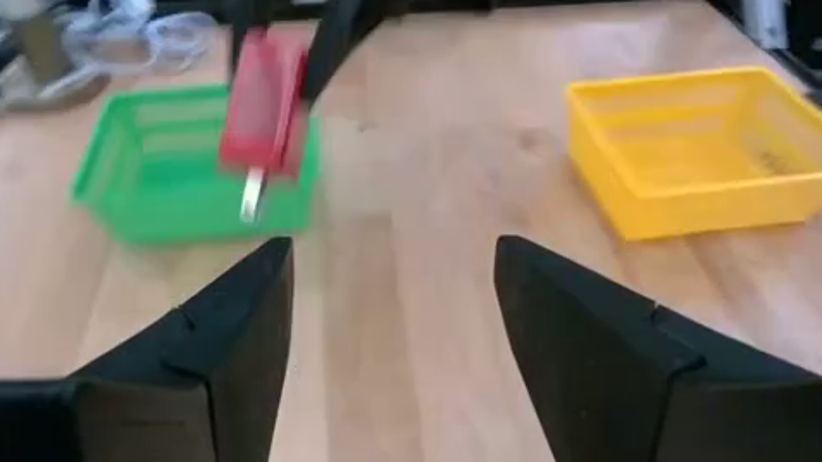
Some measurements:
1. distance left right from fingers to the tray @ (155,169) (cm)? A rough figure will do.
15 cm to the left
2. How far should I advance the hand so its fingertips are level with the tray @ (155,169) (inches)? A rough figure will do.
Approx. 12 in
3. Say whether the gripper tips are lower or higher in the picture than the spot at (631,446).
Higher
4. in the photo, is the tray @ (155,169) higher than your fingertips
Yes
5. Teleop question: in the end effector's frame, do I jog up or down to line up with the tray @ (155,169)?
Down
